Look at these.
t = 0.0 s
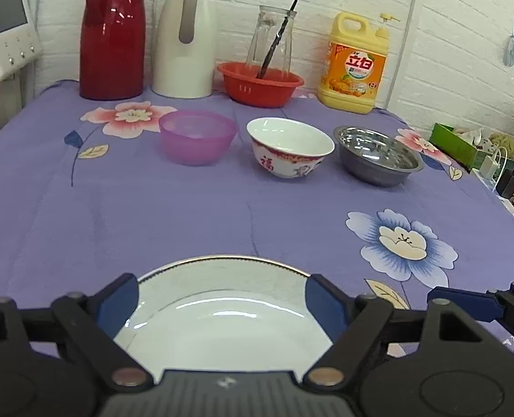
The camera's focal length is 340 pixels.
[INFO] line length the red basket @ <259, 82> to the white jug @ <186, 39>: 16.1 centimeters.
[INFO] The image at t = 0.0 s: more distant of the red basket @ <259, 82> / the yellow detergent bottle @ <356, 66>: The yellow detergent bottle.
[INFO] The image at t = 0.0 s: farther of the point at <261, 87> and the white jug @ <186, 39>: The point at <261, 87>.
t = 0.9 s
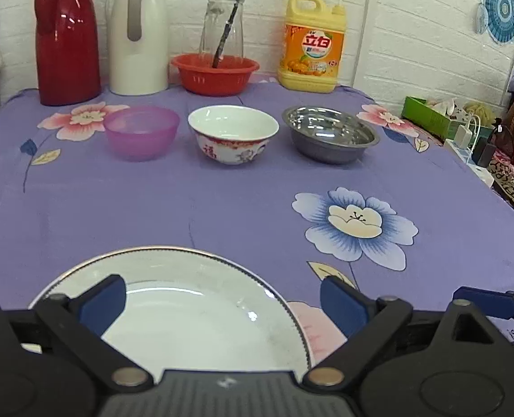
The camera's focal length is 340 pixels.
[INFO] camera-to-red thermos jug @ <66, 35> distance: 49.2 centimeters.
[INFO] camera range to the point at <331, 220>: 35.5 centimeters.
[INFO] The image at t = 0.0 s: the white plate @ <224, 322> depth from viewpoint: 20.9 centimeters.
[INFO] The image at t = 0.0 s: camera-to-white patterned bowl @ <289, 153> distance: 37.6 centimeters.
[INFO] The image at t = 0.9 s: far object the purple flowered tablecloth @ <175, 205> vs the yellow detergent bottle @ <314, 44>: The yellow detergent bottle.
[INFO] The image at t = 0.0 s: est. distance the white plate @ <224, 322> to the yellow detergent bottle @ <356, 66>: 69.0 centimeters.
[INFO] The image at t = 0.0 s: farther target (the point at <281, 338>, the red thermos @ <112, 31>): The red thermos @ <112, 31>.
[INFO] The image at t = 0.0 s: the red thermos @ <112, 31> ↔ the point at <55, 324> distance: 60.3 centimeters.
